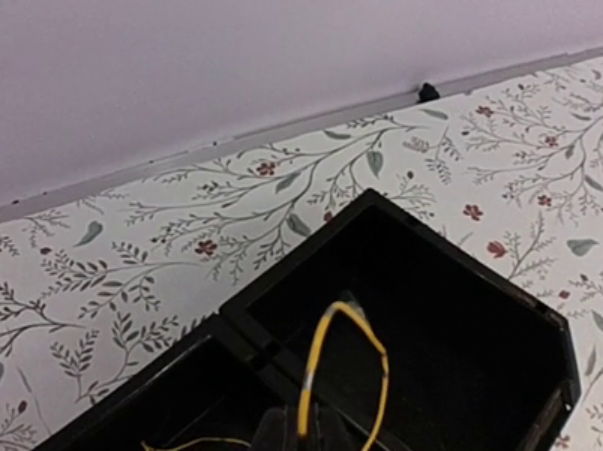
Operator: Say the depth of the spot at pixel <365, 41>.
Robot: 453 mm
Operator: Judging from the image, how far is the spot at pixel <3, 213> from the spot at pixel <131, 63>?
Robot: 170 mm
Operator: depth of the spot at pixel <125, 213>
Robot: 384 mm
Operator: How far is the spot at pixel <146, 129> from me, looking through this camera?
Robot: 417 mm
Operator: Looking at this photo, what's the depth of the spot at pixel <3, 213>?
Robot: 385 mm
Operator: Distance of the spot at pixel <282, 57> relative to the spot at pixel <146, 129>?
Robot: 134 mm
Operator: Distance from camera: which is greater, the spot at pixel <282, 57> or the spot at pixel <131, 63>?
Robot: the spot at pixel <282, 57>
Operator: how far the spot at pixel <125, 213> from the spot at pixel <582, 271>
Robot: 365 mm
